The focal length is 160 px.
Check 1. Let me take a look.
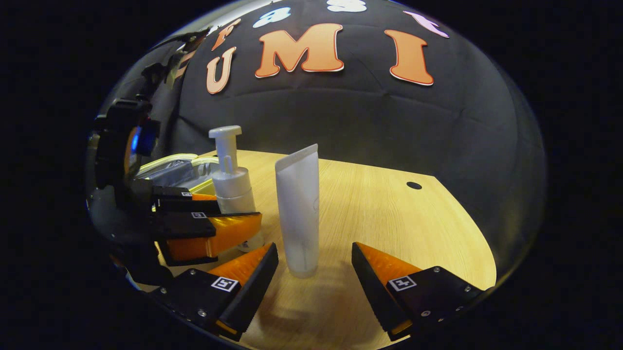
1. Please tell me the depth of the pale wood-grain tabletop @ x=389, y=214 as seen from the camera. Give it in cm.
30 cm
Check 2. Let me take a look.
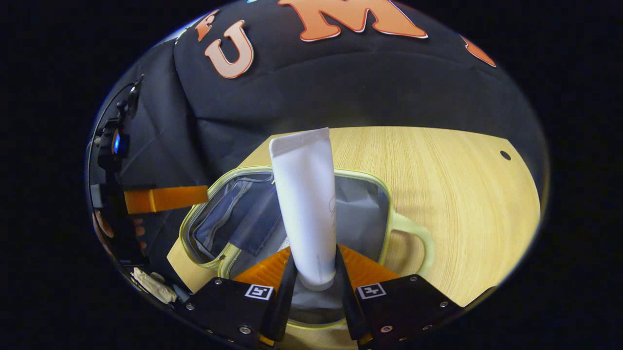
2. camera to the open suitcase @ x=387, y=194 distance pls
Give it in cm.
21 cm
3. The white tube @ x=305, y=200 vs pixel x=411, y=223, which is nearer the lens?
the white tube @ x=305, y=200
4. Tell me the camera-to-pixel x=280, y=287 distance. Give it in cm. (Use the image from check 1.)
15 cm
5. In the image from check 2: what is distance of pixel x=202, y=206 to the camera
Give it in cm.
34 cm
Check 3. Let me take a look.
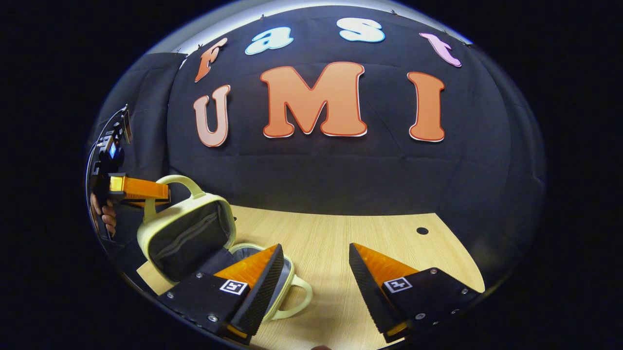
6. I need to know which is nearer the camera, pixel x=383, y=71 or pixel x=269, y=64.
pixel x=383, y=71
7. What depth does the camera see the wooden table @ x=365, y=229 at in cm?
55 cm
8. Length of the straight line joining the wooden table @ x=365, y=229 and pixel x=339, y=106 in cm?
51 cm
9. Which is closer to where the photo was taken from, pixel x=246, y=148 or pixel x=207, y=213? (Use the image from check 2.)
pixel x=207, y=213
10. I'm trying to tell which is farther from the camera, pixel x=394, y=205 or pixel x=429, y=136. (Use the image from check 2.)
pixel x=429, y=136
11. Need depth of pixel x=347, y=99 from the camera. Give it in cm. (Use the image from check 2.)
43 cm
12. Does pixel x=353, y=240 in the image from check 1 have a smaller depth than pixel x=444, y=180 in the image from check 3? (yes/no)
yes
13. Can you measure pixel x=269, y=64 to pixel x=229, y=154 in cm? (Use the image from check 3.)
47 cm
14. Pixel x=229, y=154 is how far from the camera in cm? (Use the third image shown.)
61 cm
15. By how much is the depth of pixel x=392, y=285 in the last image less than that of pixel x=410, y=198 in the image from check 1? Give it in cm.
29 cm
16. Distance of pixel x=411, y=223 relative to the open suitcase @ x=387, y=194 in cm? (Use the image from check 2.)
6 cm
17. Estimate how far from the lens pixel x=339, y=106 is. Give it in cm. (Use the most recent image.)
45 cm
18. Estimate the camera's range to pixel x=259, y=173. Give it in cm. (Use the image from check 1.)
48 cm
